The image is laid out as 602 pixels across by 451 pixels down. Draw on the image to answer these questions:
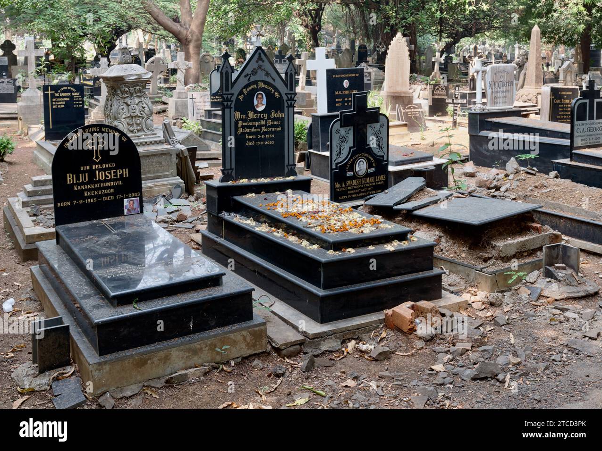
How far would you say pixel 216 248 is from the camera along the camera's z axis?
24.8ft

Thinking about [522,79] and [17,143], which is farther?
[522,79]

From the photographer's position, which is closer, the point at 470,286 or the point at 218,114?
the point at 470,286

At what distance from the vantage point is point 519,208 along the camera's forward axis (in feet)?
23.6

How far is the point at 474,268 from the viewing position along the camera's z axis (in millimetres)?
6812

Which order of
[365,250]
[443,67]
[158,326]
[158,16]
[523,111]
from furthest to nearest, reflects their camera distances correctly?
[443,67] > [158,16] > [523,111] > [365,250] > [158,326]

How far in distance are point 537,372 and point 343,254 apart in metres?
1.87

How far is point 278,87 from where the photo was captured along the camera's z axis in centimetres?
798

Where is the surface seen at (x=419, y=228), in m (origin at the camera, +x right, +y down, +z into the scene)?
(1.34, 0.03, 7.41)

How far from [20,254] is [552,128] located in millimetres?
9128

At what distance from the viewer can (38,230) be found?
809 centimetres

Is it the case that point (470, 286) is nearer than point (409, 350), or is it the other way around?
point (409, 350)

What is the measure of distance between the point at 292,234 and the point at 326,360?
1.54 metres

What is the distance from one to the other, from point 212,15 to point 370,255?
27379 millimetres

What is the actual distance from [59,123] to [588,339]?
11174mm

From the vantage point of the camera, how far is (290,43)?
42502 mm

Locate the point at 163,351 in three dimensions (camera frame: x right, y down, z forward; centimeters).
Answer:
(-103, 95, 492)

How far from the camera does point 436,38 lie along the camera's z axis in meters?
40.4

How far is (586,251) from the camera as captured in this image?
7909 mm

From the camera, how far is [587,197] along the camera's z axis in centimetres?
865

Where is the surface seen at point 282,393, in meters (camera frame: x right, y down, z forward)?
(-0.14, 1.23, 4.81)

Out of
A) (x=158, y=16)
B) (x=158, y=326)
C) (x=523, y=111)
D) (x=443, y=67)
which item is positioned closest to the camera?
(x=158, y=326)
